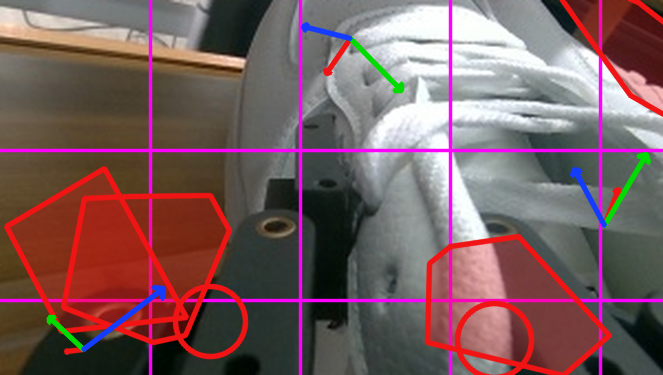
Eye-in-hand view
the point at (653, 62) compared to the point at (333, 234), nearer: the point at (333, 234)
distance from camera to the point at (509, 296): 0.06m
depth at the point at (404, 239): 0.08m
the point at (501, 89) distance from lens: 0.13m
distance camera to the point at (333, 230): 0.09m
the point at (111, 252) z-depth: 0.41m
